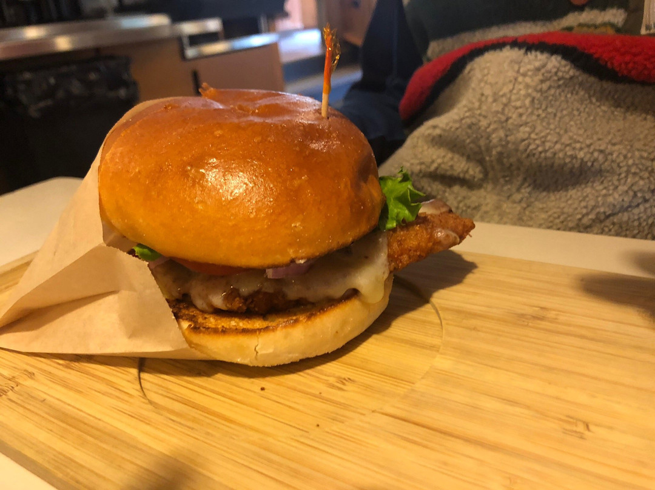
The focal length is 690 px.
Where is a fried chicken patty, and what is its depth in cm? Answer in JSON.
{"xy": [397, 259], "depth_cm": 28.7}
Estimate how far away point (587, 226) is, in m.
0.375
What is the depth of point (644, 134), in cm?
35.3
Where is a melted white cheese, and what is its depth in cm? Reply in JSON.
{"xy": [308, 286], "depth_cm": 27.5}
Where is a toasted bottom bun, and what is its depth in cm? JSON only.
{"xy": [278, 329], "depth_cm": 26.6}
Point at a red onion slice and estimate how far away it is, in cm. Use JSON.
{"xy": [289, 270], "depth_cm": 27.6}
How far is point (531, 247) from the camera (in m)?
0.346
